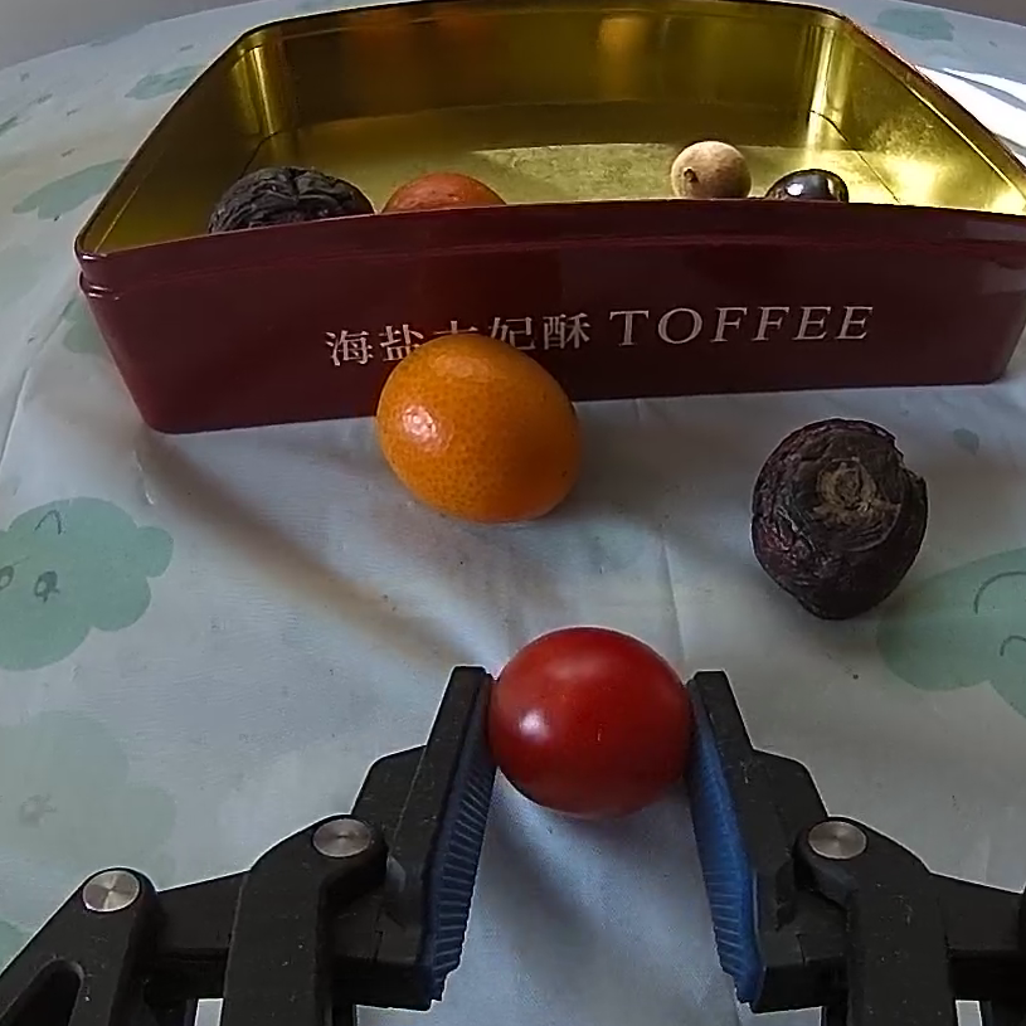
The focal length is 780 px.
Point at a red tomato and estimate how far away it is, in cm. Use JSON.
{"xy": [592, 719], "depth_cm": 10.1}
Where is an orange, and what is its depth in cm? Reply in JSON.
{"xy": [480, 429], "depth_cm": 13.5}
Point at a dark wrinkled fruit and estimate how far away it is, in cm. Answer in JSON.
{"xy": [836, 509], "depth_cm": 13.4}
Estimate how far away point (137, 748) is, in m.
0.119
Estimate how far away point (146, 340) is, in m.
0.149
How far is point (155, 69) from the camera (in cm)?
36.2
